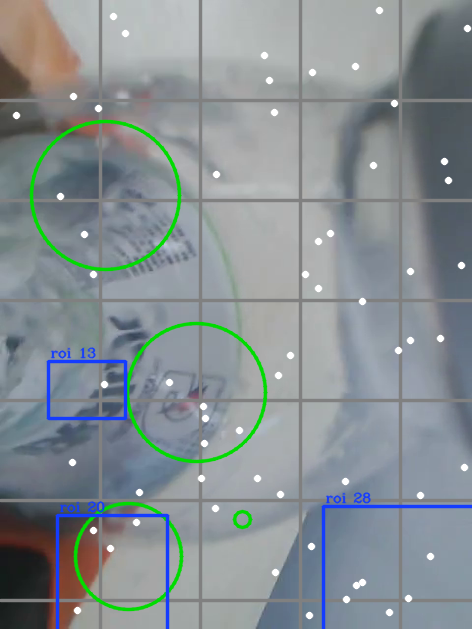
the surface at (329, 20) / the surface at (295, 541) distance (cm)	57.9
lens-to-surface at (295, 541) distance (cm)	58.7
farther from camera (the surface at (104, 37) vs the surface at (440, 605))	surface at (440, 605)
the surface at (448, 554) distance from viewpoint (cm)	45.5
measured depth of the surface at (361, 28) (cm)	52.4
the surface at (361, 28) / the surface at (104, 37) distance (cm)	29.4
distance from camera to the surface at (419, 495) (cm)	50.8
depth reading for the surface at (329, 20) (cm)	49.6
